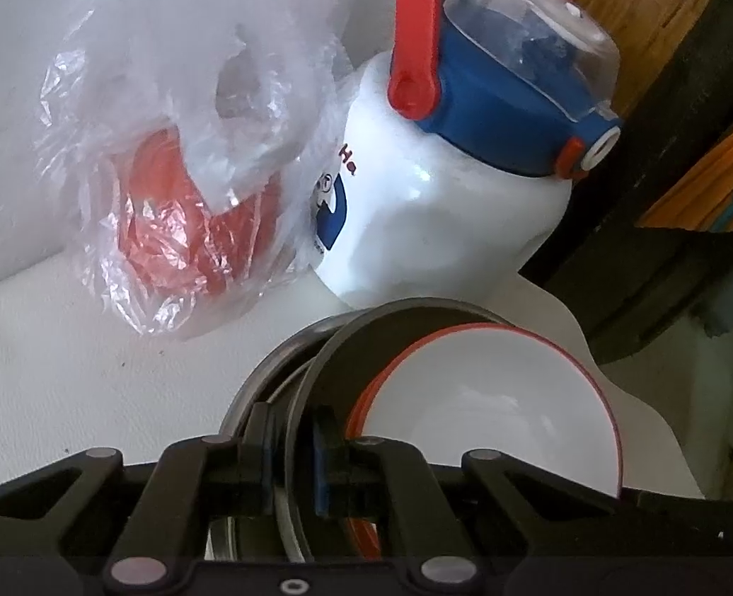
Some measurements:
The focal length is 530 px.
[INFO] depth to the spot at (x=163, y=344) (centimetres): 21
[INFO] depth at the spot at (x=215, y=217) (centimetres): 18
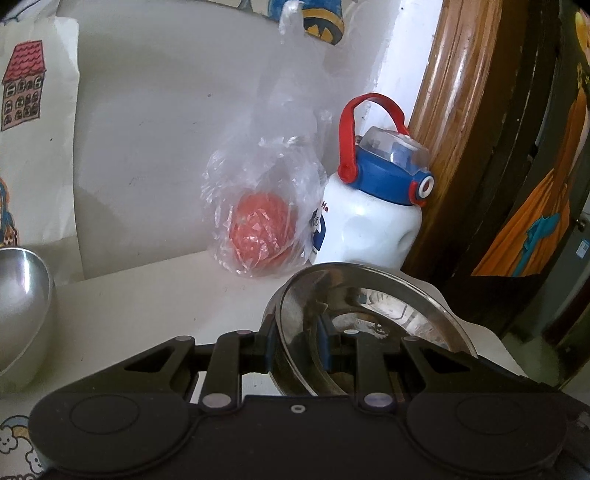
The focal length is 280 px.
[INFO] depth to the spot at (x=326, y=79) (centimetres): 26
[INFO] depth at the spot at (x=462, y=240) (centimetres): 49
